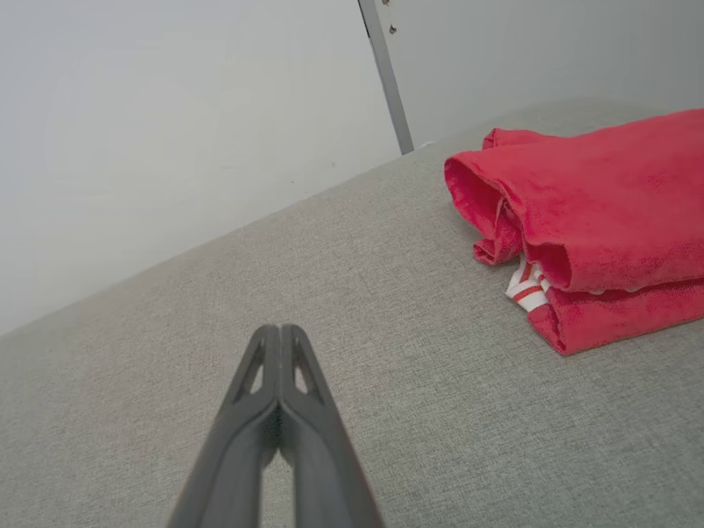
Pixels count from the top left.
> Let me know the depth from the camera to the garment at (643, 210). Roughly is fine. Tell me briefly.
22 cm, roughly.
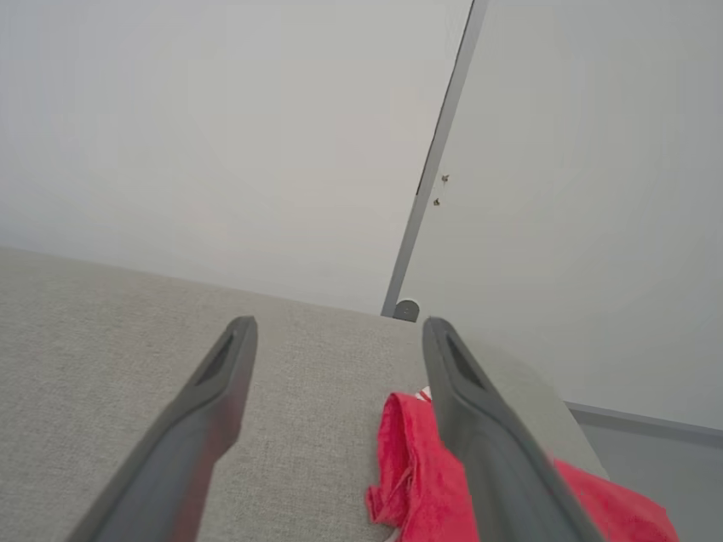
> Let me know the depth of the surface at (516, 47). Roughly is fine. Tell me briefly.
57 cm, roughly.
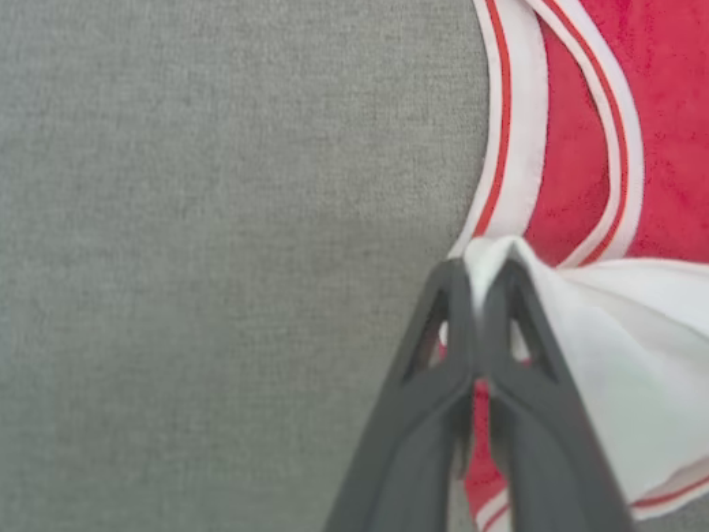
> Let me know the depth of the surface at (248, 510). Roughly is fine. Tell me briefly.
22 cm, roughly.
